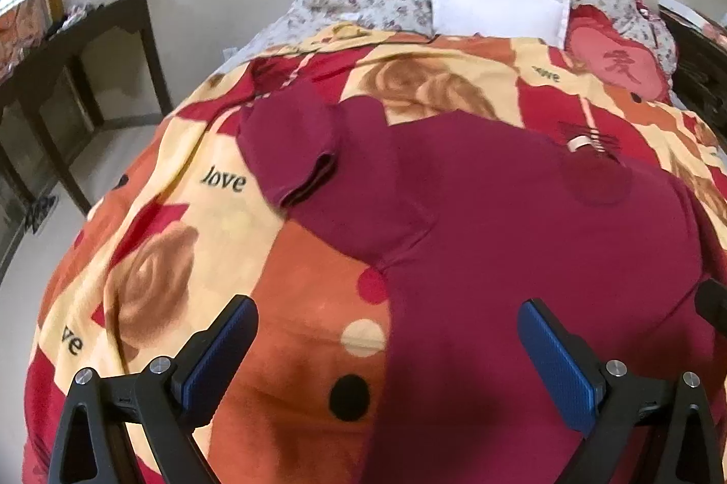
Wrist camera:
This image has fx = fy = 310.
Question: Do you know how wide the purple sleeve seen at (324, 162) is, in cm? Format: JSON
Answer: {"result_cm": 10.8}

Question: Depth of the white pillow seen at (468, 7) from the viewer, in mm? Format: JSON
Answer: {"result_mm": 660}

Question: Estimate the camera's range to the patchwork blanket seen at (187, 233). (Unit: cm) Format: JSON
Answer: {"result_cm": 23.0}

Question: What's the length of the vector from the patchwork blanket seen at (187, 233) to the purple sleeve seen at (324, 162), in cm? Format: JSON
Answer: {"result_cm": 13.4}

